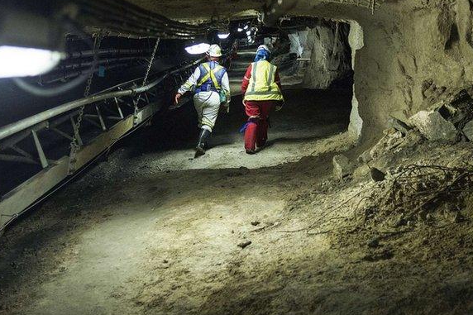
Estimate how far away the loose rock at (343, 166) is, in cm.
600.4
